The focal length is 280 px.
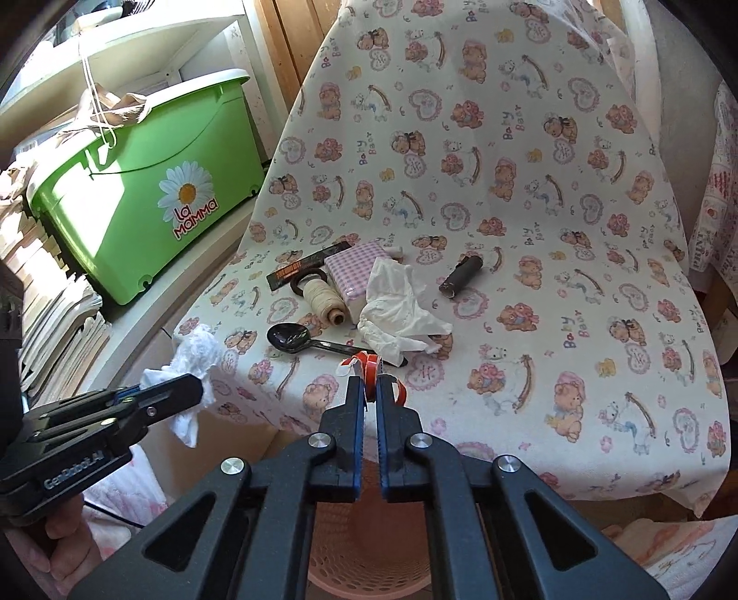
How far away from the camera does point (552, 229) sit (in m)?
0.25

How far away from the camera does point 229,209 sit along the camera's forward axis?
46.0cm

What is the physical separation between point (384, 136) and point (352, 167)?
5.7 cm

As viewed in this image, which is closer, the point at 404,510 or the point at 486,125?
the point at 486,125

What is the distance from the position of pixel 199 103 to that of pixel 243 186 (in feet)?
0.64

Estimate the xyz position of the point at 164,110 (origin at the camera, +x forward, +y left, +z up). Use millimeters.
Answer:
(258, 306, 301)

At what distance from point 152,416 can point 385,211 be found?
0.30m

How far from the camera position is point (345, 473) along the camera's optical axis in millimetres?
67

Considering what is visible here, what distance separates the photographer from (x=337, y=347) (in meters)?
0.20

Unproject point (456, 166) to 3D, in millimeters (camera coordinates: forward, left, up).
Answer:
(261, -92, 152)

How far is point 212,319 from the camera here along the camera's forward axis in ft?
0.92

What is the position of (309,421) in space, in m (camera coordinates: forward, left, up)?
(0.196, 0.044, -0.082)

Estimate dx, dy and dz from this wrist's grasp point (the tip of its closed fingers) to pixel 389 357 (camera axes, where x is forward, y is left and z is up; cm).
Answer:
(5.2, -1.3, 0.6)

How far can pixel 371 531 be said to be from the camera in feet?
1.35

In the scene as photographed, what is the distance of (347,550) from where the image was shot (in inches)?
14.27

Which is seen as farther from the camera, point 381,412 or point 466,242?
point 466,242

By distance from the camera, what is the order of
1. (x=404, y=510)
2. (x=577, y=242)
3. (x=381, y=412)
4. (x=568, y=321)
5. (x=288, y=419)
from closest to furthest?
1. (x=381, y=412)
2. (x=568, y=321)
3. (x=288, y=419)
4. (x=577, y=242)
5. (x=404, y=510)

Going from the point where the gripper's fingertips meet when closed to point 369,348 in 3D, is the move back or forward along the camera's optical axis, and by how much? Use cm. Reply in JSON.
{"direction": "forward", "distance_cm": 7.5}

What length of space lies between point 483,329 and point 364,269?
10.3 cm

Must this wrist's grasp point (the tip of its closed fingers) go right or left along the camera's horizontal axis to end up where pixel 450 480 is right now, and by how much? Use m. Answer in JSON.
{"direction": "right", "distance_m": 0.019}

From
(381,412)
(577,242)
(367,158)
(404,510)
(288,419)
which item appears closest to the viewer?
(381,412)

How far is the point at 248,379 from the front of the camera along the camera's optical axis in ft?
0.70

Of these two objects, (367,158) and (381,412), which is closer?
(381,412)

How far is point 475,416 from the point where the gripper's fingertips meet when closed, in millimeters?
70

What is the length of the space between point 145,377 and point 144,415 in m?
0.04

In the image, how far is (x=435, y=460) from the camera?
0.07 m

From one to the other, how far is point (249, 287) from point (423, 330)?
21.4cm
